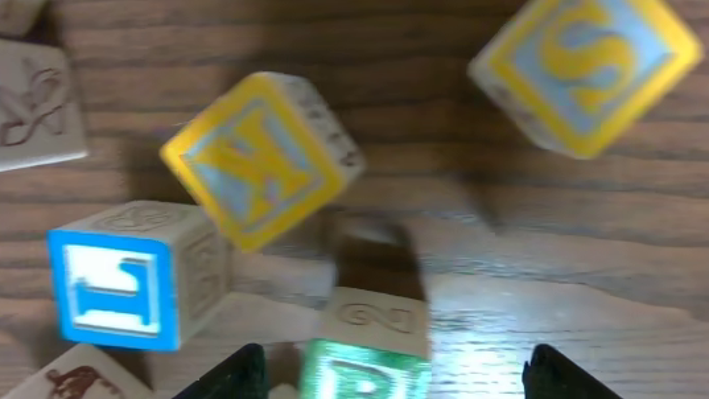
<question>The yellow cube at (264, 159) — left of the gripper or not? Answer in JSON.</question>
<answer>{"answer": true}</answer>
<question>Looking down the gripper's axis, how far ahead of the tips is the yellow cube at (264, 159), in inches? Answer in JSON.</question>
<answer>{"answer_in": 0.6}</answer>
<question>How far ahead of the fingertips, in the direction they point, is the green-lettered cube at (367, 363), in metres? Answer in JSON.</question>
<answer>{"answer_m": 0.006}</answer>
